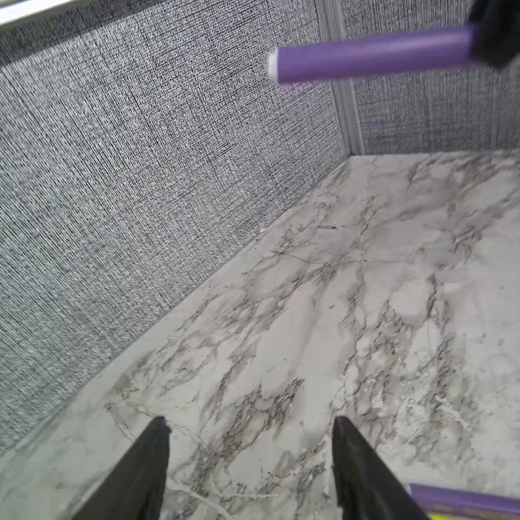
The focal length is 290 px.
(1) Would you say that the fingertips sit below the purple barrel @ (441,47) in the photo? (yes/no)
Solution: Yes
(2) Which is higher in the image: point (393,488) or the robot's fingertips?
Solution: The robot's fingertips
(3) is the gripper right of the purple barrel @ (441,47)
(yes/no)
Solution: No
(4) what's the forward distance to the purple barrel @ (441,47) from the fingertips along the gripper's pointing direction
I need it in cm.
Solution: ~9.0 centimetres
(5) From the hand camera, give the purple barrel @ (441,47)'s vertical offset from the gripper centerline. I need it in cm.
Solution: Up by 11.0 centimetres
